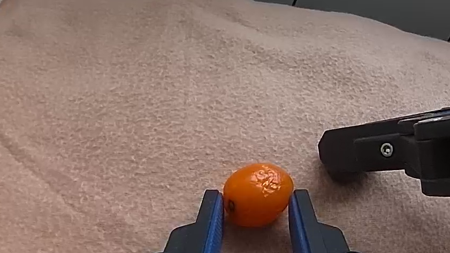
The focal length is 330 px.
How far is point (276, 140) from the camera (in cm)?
15.5
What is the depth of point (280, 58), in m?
0.191
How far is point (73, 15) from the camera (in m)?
0.187
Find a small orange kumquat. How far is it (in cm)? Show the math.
Position in the image: (258, 194)
Edge pixels: (222, 195), (290, 195)
Span in pixels = 290 - 222 = 68 px
Physical span ≈ 2.6 cm
Distance = focal length × physical span / span in pixels = 330 × 2.6 / 68 = 12.6 cm
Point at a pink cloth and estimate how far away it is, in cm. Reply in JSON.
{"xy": [103, 91], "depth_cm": 15.3}
